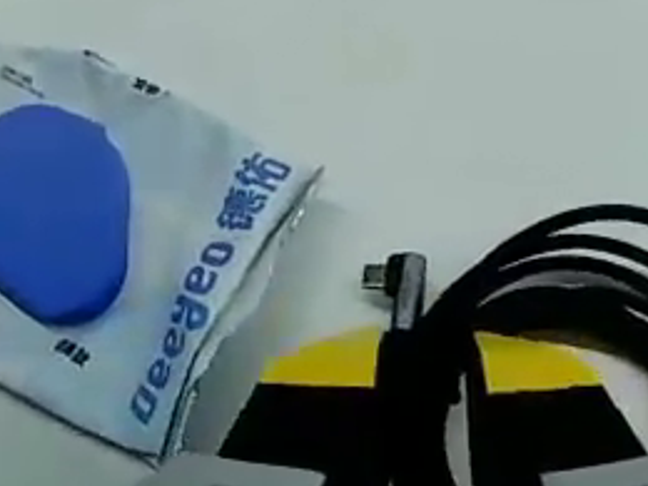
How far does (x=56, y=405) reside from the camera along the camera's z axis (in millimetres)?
149

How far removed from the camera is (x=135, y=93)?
0.189 m

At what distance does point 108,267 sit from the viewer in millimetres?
163

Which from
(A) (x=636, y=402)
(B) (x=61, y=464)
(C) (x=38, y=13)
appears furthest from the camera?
(C) (x=38, y=13)

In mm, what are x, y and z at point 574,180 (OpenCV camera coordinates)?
(82, -18, 159)

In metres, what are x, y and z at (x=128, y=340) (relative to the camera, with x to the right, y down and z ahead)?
(-0.060, 0.032, 0.154)

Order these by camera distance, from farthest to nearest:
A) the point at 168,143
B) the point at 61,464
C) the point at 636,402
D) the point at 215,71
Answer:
the point at 215,71, the point at 168,143, the point at 61,464, the point at 636,402

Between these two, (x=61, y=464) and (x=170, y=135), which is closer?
(x=61, y=464)

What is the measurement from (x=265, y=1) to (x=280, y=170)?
106 millimetres

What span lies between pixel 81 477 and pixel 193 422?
0.153 ft

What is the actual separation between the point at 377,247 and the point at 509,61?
9.2 centimetres

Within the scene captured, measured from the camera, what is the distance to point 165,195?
0.171 m

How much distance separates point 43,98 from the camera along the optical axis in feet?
0.650

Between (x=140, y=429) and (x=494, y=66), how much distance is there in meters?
0.176

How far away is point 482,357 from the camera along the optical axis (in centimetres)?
10.1

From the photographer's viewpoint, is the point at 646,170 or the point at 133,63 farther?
the point at 133,63

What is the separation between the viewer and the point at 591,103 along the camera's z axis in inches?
6.71

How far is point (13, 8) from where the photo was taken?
0.851 ft

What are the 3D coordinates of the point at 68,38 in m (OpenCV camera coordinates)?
(-0.136, -0.093, 0.234)

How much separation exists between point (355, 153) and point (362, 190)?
0.015m

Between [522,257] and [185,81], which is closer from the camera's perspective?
[522,257]

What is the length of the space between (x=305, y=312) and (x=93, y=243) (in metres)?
0.074

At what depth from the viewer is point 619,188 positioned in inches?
6.09
